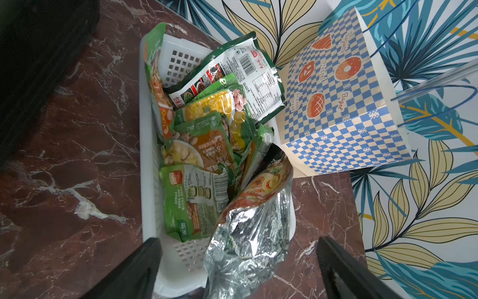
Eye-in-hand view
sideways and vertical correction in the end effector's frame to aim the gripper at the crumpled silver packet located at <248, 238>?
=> 9 mm right, then 52 mm down
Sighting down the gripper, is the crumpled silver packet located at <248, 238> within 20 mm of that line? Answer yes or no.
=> no
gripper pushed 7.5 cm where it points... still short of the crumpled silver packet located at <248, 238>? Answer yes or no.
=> no
